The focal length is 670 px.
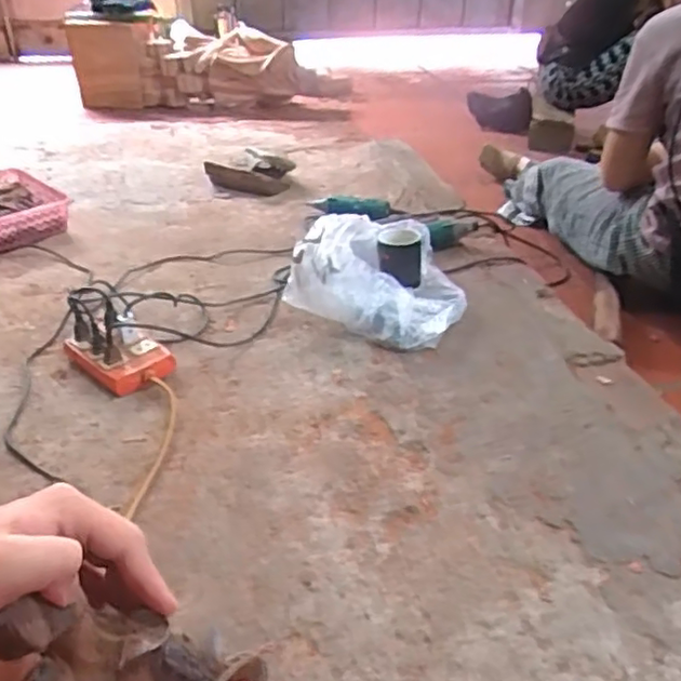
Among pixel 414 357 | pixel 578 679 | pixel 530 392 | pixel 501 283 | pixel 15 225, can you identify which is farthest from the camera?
pixel 15 225

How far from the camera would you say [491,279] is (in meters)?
1.189

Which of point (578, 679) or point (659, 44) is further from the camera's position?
point (659, 44)

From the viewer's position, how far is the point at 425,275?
3.996 ft

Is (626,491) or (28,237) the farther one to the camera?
(28,237)

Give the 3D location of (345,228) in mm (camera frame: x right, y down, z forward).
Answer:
(8, -189, 1138)

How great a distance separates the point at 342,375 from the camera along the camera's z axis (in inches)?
40.53

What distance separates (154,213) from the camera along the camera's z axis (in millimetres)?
1627

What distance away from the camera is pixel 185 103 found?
2.374 metres

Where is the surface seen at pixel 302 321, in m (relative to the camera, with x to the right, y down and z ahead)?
(-0.065, -0.032, 1.147)

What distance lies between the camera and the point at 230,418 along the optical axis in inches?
37.43

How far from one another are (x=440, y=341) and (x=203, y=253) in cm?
59.2

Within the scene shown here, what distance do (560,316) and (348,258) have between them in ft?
1.167

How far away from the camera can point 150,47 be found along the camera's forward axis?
87.37 inches

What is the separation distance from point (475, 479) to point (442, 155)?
143.9 centimetres

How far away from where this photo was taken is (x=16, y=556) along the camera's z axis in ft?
1.018

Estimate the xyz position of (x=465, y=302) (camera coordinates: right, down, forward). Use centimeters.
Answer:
(20.6, -6.3, 111.6)

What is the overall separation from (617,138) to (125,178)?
1.183 m

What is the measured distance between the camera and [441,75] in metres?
2.641

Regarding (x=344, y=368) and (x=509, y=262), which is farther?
(x=509, y=262)

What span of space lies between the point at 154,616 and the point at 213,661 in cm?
4.4

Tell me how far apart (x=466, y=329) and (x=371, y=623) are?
1.793ft

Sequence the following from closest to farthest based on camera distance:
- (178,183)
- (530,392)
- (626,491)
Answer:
(626,491), (530,392), (178,183)
